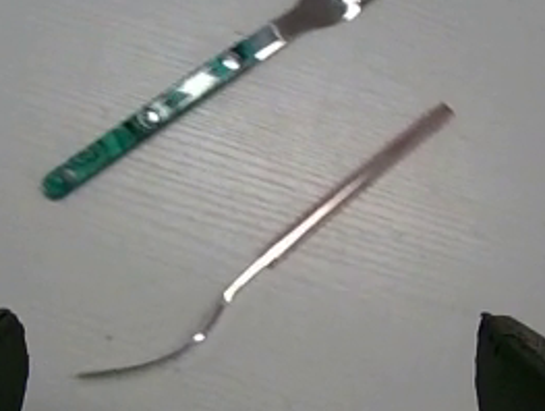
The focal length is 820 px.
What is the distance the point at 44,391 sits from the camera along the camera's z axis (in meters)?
0.366

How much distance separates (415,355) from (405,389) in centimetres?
1.7

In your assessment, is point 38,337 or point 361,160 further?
point 361,160

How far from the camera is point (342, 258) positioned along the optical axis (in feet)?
1.281

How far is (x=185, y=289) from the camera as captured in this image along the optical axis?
37.9 centimetres

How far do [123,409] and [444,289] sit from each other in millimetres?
163

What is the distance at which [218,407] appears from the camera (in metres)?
0.375

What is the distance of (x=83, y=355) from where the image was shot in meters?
0.370

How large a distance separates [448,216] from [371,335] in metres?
0.070

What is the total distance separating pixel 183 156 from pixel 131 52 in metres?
0.055

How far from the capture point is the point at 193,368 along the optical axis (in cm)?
37.6

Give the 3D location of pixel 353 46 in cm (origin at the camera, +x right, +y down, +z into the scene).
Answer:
(4.0, -7.7, 40.2)

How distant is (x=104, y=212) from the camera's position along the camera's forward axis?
0.378m

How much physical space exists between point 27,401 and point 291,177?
15.9 cm

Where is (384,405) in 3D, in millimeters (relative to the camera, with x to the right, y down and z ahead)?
(54, 96, 386)

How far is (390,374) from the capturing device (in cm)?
38.8

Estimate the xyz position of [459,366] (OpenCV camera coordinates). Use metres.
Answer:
(0.091, 0.078, 0.393)

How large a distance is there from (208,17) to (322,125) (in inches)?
2.95

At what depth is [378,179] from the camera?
0.397 metres
